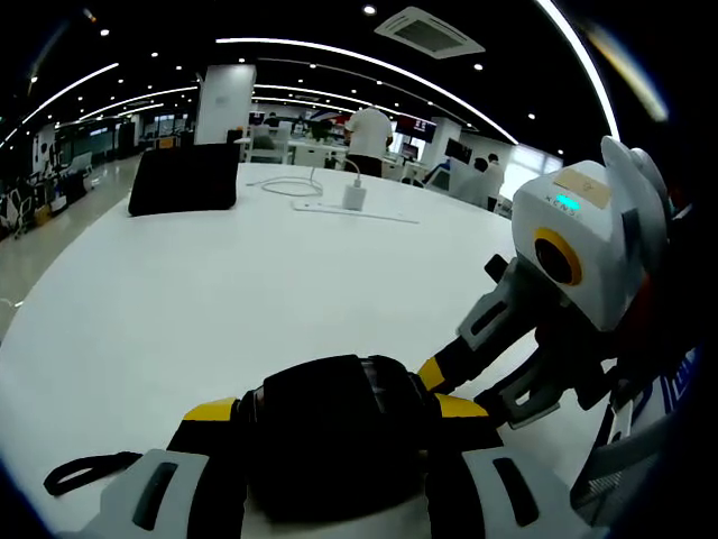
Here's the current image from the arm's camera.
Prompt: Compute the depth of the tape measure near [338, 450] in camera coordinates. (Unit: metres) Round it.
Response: 0.06 metres.

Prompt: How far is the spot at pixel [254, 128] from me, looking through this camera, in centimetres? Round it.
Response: The depth is 227 centimetres.

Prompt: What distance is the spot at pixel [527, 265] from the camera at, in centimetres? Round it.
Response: It's 11 centimetres away.

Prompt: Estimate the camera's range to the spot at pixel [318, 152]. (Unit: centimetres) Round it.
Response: The spot at pixel [318, 152] sits about 283 centimetres away.

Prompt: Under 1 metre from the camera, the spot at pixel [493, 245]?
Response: Yes

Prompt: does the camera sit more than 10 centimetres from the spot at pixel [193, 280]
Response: Yes

